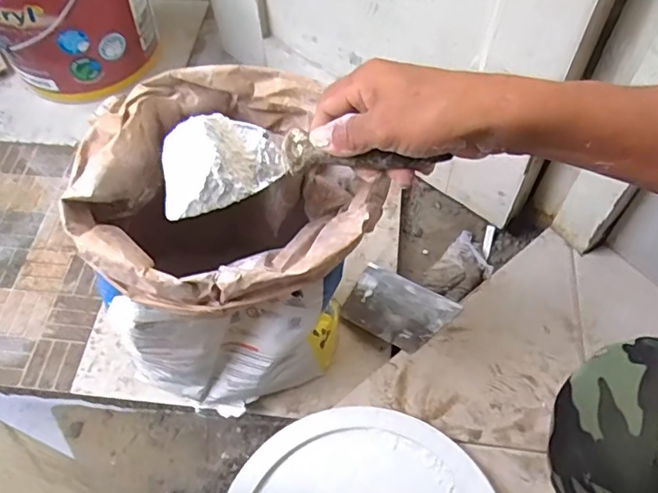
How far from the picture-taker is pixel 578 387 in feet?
1.03

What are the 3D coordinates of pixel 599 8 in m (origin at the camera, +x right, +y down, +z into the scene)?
(0.273, -0.239, 0.570)

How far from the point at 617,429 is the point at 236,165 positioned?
28.4 centimetres

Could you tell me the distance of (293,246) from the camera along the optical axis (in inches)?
17.72

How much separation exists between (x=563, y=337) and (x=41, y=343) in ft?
2.29

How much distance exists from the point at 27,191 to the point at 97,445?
0.45 meters

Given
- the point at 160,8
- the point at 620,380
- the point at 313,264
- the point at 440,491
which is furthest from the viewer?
the point at 160,8

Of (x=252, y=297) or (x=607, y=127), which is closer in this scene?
(x=607, y=127)

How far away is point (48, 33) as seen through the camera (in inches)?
34.72

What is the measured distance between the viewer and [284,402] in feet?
2.34

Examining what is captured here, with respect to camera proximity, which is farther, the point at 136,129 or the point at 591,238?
the point at 591,238

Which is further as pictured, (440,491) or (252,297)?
(440,491)

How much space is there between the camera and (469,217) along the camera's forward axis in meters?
0.89

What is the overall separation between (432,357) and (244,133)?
0.40 metres

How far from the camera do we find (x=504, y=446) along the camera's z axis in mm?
649

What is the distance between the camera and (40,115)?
1023 mm

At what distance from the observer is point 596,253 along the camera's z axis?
30.95 inches

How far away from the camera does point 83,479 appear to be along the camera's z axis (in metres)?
0.41

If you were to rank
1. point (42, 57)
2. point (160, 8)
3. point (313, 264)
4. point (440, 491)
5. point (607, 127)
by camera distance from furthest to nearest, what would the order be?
1. point (160, 8)
2. point (42, 57)
3. point (440, 491)
4. point (313, 264)
5. point (607, 127)

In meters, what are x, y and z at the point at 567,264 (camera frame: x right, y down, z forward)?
(0.334, 0.026, 0.789)

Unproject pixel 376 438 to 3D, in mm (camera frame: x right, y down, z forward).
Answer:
(53, 215, 634)

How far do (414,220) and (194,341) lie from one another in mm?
456

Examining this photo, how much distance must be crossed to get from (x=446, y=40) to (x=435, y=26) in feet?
0.07
